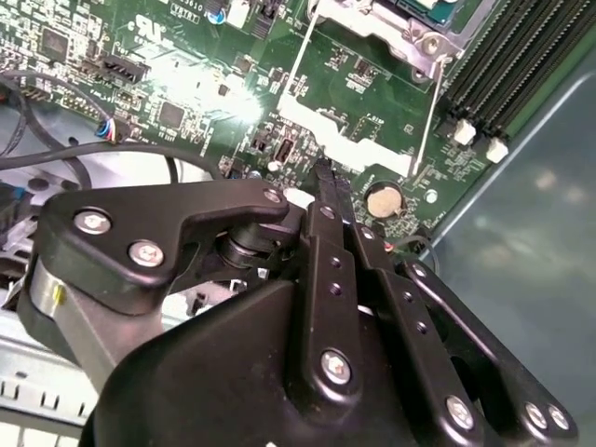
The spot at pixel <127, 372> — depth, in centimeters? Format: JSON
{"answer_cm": 5.5}
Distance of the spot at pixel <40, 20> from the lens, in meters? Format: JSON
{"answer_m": 0.164}
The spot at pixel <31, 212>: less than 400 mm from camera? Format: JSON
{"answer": true}
